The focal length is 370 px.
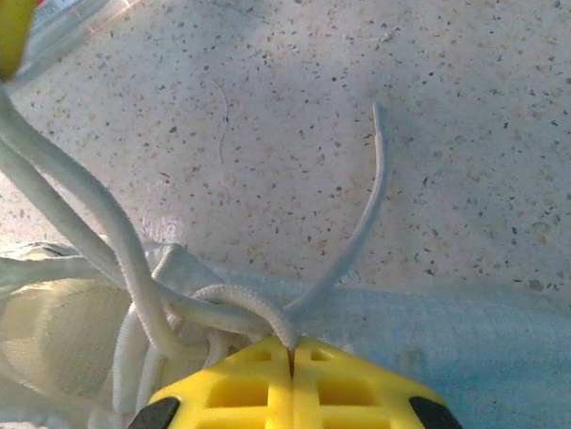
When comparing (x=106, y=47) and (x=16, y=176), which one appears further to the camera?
(x=106, y=47)

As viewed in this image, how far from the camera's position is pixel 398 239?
0.15 meters

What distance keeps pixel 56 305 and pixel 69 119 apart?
14.0 cm

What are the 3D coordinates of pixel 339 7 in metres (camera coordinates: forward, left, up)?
(0.194, -0.029, 0.109)

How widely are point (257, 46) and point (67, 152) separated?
119mm

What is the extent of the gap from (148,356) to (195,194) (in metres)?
0.10

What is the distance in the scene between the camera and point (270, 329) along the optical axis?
3.48 inches

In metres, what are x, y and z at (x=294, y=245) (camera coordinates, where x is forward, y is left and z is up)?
(0.163, -0.004, -0.014)

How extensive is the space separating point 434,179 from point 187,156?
0.12 meters

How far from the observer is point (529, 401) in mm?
110

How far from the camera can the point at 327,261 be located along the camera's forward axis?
0.16 meters

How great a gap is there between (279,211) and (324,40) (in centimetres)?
9.4

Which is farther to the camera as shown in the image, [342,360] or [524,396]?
[524,396]

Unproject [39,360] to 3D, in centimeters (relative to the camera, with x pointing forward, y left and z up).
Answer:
(10.2, 6.9, -4.1)

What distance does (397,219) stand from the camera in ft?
0.52

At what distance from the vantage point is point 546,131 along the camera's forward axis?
0.513ft

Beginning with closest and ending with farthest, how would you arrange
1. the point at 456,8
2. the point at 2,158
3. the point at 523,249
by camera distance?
the point at 2,158, the point at 523,249, the point at 456,8

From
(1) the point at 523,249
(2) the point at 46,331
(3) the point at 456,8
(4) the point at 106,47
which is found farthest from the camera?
(4) the point at 106,47

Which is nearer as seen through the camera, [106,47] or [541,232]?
[541,232]

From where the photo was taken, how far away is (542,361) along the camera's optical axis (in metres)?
0.11

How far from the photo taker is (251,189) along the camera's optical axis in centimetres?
17.4

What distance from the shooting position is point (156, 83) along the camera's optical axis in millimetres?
203
